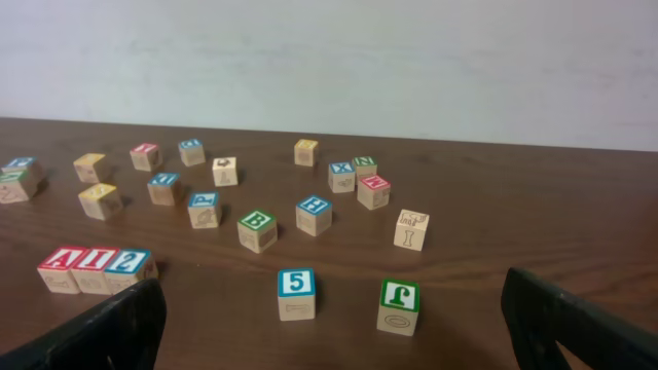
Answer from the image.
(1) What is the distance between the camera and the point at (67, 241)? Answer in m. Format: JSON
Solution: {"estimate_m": 0.362}
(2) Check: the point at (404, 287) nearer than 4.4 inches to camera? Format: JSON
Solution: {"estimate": false}
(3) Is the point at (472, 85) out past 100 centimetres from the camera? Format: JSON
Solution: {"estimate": false}
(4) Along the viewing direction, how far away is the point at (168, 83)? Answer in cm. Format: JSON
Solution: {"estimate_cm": 60.8}
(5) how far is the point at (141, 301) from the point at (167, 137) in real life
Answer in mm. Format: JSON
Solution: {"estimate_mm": 583}
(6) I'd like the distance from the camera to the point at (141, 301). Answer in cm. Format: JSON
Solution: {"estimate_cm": 8.3}
